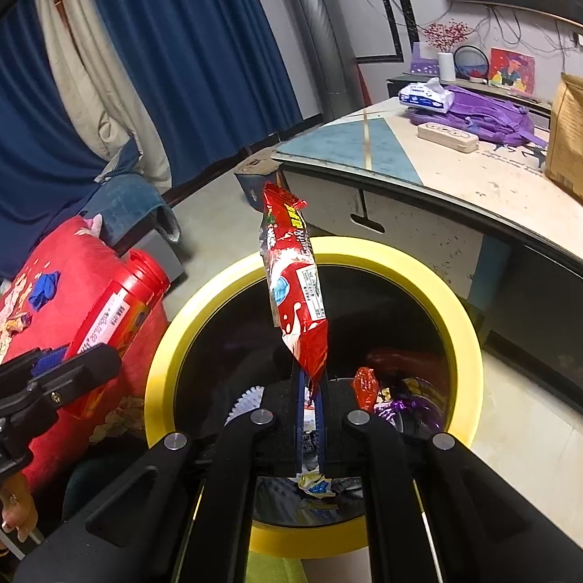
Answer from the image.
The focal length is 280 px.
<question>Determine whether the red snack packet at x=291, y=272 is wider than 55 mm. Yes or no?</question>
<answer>No.</answer>
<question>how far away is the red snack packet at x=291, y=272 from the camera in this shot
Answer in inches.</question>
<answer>4.9 in.</answer>
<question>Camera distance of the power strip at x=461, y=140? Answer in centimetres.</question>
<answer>47.3 cm.</answer>
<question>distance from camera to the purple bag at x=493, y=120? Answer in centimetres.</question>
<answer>49.3 cm.</answer>
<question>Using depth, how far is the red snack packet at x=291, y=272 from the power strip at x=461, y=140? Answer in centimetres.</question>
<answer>59.5 cm.</answer>
